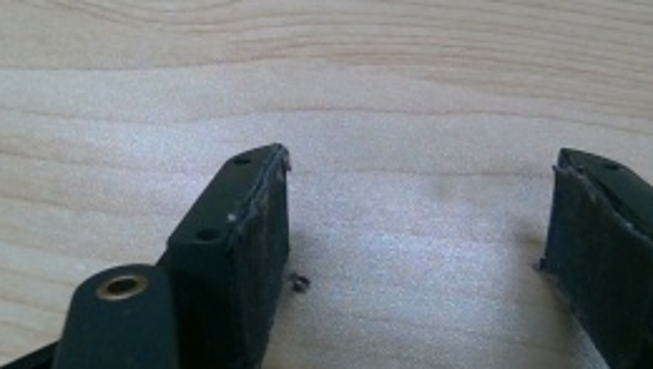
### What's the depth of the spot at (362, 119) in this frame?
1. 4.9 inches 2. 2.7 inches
1.

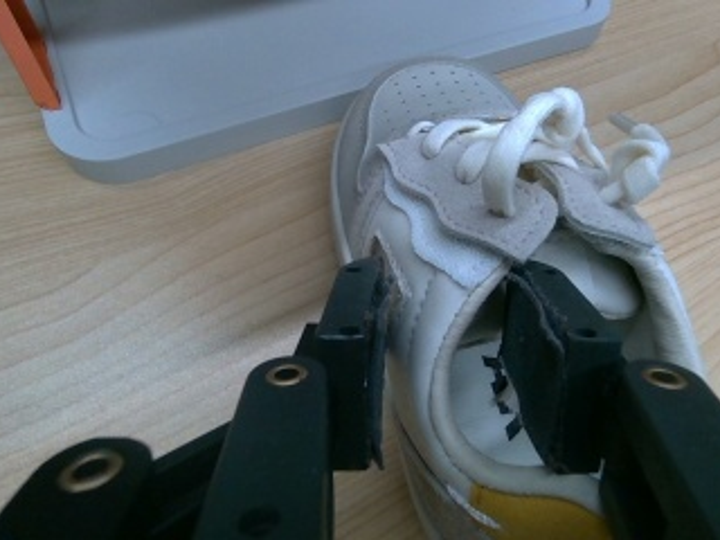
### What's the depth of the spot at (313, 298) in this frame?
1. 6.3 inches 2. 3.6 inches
1.

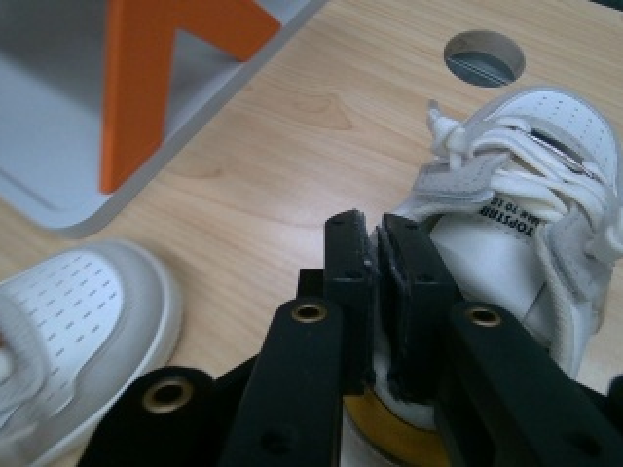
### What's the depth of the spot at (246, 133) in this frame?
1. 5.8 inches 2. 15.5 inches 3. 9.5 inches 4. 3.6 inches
3.

